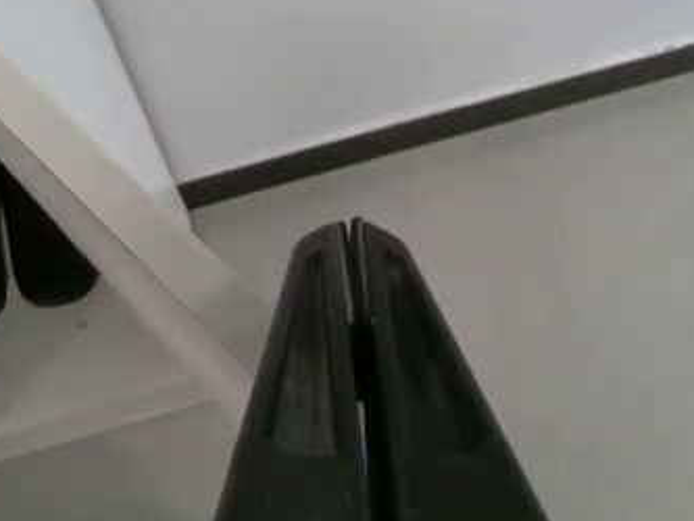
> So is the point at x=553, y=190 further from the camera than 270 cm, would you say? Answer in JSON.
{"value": false}
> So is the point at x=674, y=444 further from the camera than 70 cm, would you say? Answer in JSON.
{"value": true}
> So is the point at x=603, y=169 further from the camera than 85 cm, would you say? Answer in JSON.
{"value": true}
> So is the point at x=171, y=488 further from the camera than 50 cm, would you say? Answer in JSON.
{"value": true}
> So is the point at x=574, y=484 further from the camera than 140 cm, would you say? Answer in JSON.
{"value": false}
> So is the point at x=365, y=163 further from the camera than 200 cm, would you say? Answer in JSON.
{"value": false}
